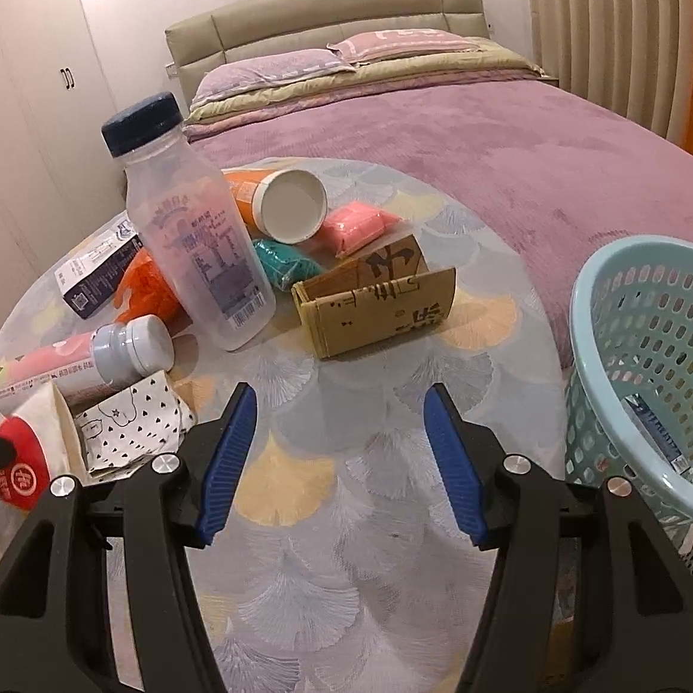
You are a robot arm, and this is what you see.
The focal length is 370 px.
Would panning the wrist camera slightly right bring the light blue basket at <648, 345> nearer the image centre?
yes
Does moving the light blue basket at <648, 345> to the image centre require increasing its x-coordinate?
no
